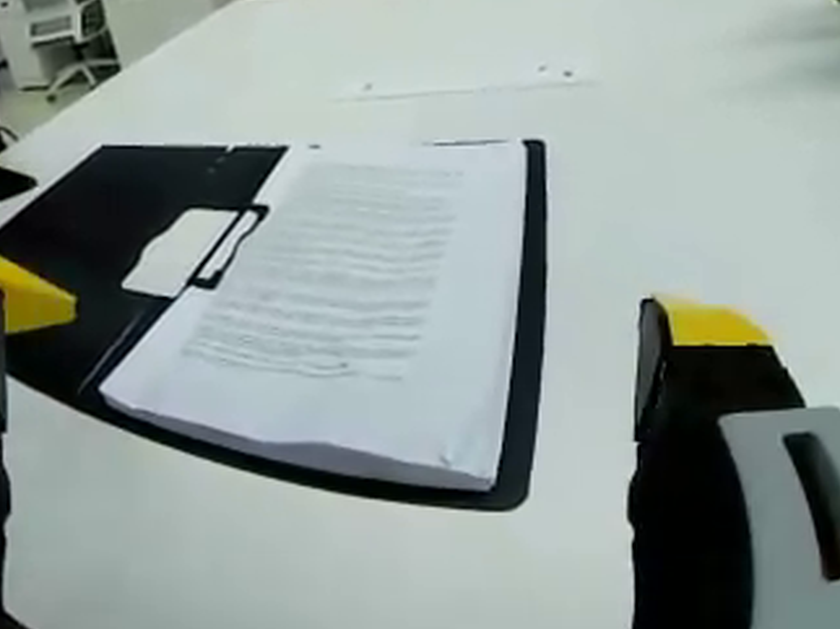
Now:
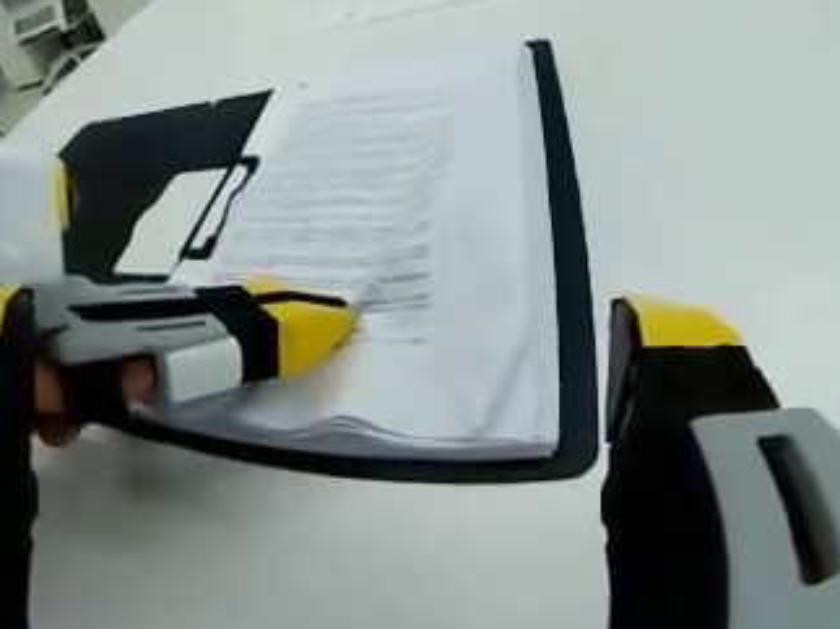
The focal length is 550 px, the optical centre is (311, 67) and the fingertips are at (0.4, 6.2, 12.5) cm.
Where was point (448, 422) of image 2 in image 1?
[419, 451]
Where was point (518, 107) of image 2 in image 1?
[509, 197]
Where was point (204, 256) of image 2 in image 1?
[210, 286]
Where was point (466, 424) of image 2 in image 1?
[436, 454]
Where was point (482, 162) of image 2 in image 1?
[470, 239]
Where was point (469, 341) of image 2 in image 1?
[443, 388]
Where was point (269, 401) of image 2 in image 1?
[257, 416]
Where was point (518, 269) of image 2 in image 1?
[494, 333]
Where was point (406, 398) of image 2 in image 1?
[382, 428]
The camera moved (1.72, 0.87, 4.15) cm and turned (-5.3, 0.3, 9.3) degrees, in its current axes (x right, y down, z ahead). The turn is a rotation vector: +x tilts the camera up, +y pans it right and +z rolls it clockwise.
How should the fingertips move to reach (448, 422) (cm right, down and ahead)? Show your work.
Match in image 1: (419, 451)
Lens distortion: too large to triangulate
Depth ≈ 16.7 cm
Right of the camera ≈ 5.0 cm
Down from the camera ≈ 13.0 cm
Offset = (right, down, depth) - fingertips = (5.0, 13.0, 16.7) - (0.4, 6.2, 12.5) = (4.6, 6.8, 4.2) cm
Between the fingers? no
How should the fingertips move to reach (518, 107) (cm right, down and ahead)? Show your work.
Match in image 1: (509, 197)
Lens distortion: small
With the camera's turn undone = (509, 197) rotated by (5.3, -0.3, -9.3) degrees = (517, 112)
Disparity in y = 112 - 107 = 5 px, too small to triangulate
Depth ≈ 32.3 cm
Right of the camera ≈ 12.8 cm
Down from the camera ≈ 2.5 cm
Offset = (right, down, depth) - fingertips = (12.8, 2.5, 32.3) - (0.4, 6.2, 12.5) = (12.4, -3.7, 19.8) cm
Between the fingers? no
